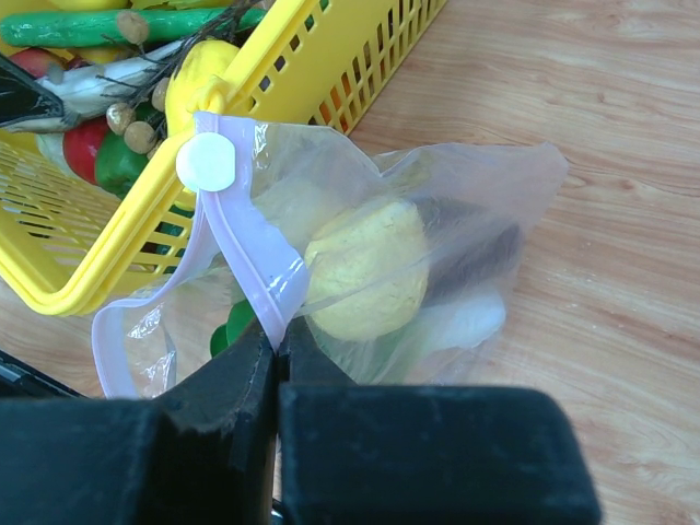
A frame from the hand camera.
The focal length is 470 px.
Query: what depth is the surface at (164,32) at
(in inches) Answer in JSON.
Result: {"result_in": 14.5}
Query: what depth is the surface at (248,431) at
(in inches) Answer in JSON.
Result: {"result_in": 2.6}
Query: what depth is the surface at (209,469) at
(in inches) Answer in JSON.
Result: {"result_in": 1.9}
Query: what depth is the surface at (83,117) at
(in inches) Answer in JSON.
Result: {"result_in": 14.9}
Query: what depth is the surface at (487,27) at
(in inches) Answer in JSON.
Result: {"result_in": 18.7}
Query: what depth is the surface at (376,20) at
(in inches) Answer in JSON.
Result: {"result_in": 14.2}
